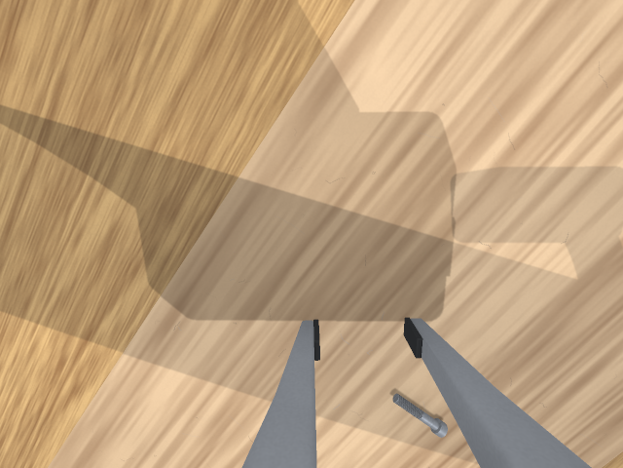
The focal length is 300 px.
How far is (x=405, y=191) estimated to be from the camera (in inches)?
4.39

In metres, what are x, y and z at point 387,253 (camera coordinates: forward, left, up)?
(0.117, -0.029, -0.007)

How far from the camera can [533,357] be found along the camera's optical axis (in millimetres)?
127

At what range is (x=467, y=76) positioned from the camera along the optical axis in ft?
0.333

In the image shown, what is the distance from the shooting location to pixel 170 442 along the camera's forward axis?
5.66 inches

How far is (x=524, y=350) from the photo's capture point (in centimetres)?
12.6

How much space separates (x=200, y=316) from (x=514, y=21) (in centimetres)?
15.3

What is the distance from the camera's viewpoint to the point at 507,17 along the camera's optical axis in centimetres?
9.7

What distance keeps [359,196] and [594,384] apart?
5.08 inches

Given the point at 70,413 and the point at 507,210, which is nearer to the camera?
the point at 507,210

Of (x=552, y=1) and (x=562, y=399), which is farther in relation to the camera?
(x=562, y=399)

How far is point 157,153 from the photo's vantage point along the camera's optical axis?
0.111 m

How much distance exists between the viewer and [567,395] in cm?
13.1

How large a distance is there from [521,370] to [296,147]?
130mm

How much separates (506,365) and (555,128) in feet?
0.309

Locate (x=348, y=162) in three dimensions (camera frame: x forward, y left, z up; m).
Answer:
(0.110, -0.013, 0.026)
